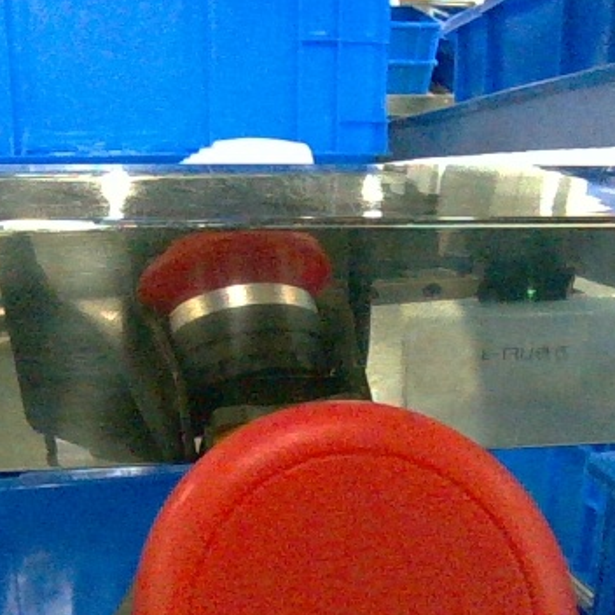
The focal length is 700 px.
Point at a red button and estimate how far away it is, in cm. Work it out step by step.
Pixel: (359, 596)
Endpoints: (135, 589), (573, 589)
Apparent size = 573 - 135 = 438 px
Physical size ≈ 4.0 cm
Depth = focal length · physical size / apparent size = 700 · 4.0 / 438 = 6.4 cm
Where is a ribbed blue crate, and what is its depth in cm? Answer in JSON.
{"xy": [96, 46], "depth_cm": 49.0}
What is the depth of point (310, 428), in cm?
6.3
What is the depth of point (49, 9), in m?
0.479
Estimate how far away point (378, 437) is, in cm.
6.2
